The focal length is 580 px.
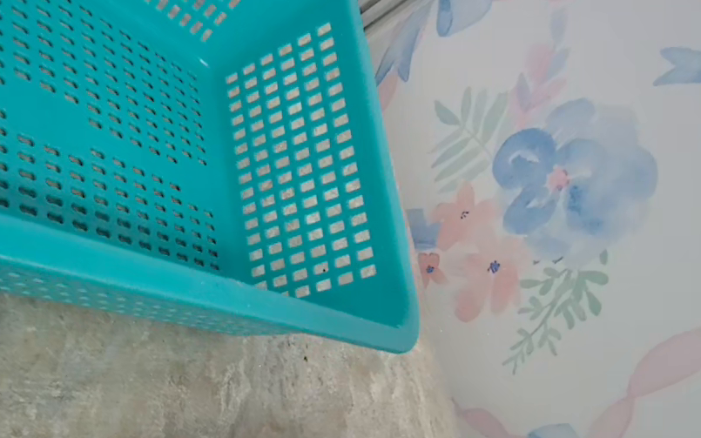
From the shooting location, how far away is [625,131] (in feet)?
2.257

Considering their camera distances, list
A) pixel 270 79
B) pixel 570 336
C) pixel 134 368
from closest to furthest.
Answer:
pixel 134 368
pixel 270 79
pixel 570 336

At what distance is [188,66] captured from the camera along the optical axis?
41.8 cm

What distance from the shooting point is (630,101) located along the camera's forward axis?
2.269ft

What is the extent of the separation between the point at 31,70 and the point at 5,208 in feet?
0.266

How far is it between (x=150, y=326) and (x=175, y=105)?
0.496 ft

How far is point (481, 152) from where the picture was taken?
74.7cm

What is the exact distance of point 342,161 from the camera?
1.270ft

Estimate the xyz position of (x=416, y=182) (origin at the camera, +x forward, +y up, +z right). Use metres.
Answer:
(0.775, 0.034, 0.068)

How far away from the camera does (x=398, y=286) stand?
352mm

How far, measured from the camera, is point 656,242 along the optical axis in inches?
25.85

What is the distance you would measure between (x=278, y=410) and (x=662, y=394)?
410mm

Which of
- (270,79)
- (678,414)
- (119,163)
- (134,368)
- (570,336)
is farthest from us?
(570,336)

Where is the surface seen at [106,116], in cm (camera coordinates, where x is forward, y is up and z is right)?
(33.1, 5.7, -14.0)

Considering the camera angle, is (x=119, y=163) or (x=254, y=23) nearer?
(x=119, y=163)

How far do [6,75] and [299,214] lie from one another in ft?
0.611

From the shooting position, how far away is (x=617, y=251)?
670 mm

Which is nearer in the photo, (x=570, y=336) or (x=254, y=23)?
(x=254, y=23)

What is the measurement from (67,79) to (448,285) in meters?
0.518

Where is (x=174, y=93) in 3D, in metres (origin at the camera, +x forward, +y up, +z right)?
(0.397, 0.078, -0.118)

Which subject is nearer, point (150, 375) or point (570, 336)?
point (150, 375)

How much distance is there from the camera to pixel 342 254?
36.9 cm

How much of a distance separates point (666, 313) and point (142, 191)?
51.4cm
